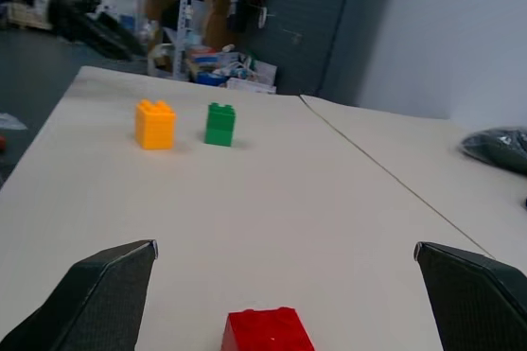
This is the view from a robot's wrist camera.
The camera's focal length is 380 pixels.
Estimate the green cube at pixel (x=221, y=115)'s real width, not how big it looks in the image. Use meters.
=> 0.030m.
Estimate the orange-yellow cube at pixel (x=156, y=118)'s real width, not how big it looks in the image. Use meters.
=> 0.037m.
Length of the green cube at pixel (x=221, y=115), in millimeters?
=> 43mm.
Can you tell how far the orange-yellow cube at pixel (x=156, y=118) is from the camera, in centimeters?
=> 35.5cm.
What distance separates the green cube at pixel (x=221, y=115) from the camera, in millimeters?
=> 404mm.
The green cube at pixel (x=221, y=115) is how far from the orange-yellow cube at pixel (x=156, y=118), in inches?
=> 3.0in.
